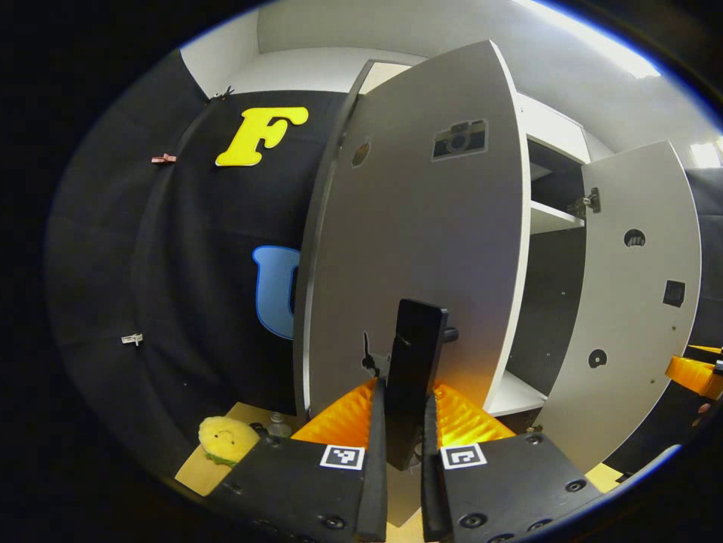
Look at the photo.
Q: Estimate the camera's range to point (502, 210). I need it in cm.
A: 10.9 centimeters
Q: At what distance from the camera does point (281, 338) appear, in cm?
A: 71.3 centimeters
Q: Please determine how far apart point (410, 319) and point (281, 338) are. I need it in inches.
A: 27.6 inches
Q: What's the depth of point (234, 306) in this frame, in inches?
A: 27.3 inches
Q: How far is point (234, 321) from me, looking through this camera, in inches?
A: 27.3 inches
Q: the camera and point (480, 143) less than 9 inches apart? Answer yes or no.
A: yes
